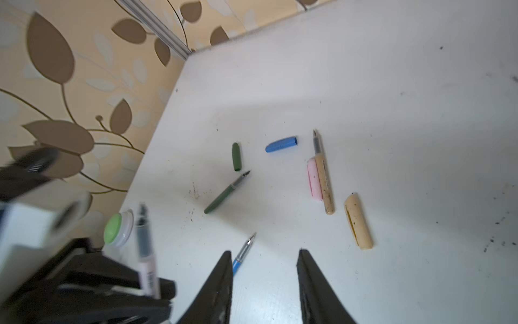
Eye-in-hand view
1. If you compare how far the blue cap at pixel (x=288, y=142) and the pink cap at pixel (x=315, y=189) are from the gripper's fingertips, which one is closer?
The pink cap.
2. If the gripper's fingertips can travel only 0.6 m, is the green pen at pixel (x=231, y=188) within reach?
Yes.
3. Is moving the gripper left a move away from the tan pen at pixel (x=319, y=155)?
Yes.
